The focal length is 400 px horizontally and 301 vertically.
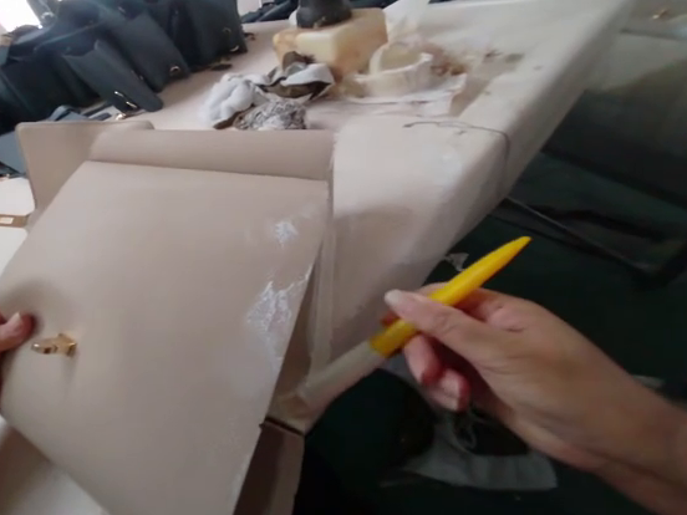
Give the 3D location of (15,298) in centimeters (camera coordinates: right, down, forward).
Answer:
(-20.7, 4.0, 21.6)

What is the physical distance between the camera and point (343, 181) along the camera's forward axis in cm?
41.2

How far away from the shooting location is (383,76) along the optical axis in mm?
483

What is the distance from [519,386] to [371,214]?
0.209m

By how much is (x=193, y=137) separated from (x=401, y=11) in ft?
1.777

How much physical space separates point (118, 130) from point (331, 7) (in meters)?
0.358

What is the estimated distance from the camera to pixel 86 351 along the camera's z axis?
19.9cm

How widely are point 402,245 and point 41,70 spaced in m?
0.844

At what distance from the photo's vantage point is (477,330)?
222mm

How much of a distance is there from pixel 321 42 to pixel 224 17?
0.426m

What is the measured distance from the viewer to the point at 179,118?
597 millimetres

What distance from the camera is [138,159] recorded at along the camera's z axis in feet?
0.860

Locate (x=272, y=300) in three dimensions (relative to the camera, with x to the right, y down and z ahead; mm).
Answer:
(-37, 29, 211)

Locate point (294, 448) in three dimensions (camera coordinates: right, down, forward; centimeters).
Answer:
(-3.1, 13.4, 24.3)

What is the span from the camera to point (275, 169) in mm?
271

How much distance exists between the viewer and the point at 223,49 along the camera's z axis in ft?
2.427

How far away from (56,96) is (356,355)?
3.123 feet

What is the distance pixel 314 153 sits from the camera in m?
0.283
